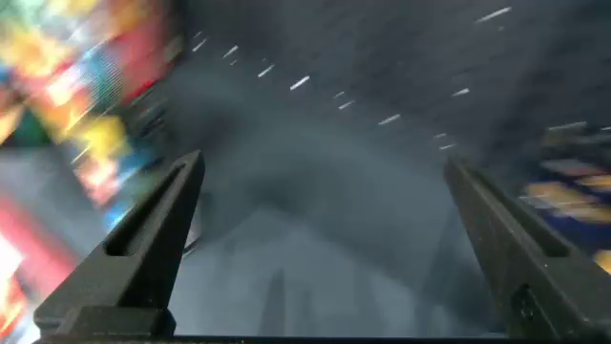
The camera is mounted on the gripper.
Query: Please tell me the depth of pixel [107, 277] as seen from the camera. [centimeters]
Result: Approx. 6.7 cm.
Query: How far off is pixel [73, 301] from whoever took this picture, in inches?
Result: Approx. 2.4 in.
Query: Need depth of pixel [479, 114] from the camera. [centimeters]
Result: Approx. 34.0 cm.
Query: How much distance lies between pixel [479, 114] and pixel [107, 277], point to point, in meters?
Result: Approx. 0.371 m.
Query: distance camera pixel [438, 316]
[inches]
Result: Approx. 10.2 in.
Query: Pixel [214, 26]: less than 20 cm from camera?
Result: No.
